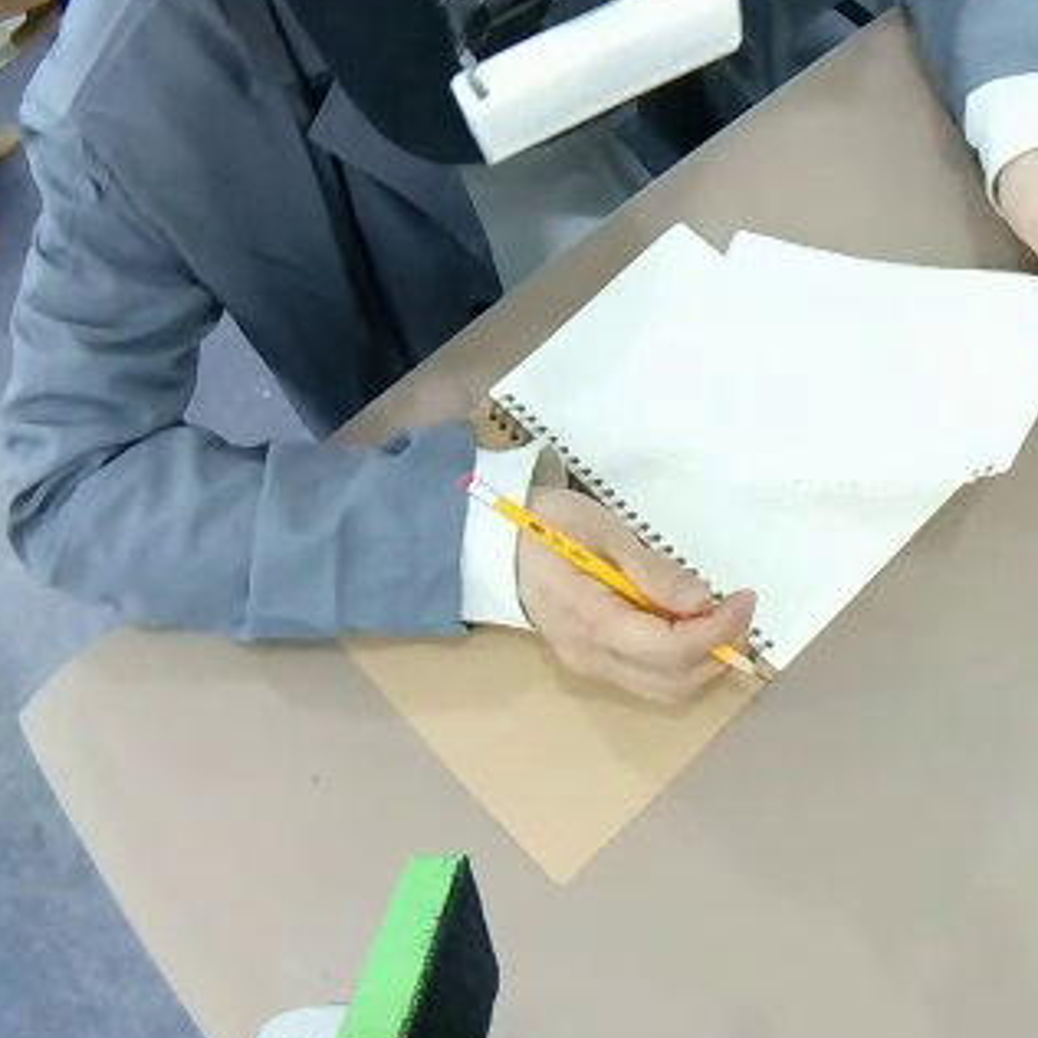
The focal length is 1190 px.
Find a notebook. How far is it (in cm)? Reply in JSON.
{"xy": [780, 405], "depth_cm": 59.1}
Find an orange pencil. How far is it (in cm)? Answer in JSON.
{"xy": [500, 504], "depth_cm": 53.2}
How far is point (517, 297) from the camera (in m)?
0.629
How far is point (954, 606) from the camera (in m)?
0.550
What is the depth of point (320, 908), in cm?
53.0
